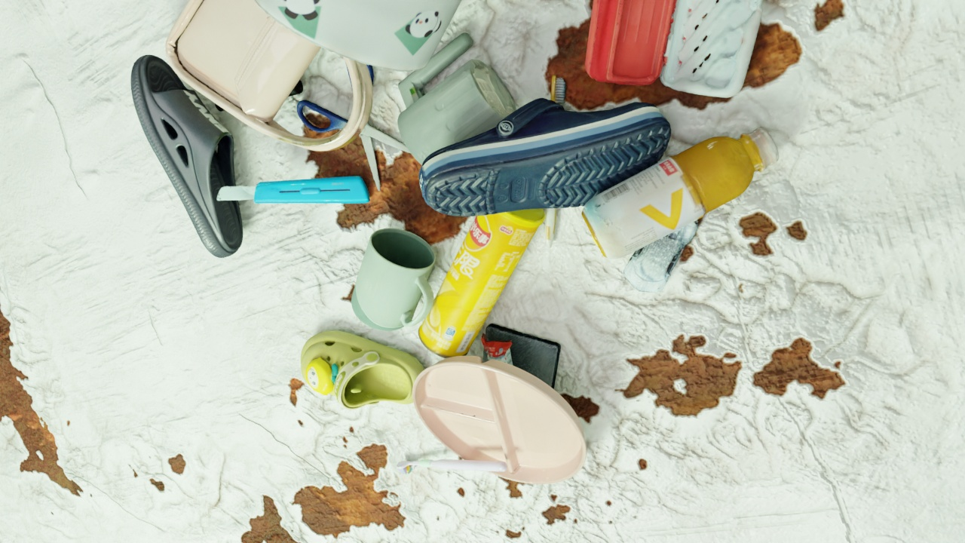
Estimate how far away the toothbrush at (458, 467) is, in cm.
93.9
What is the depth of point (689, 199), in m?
0.645
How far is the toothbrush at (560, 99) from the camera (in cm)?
75.9
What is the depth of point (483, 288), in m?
0.776
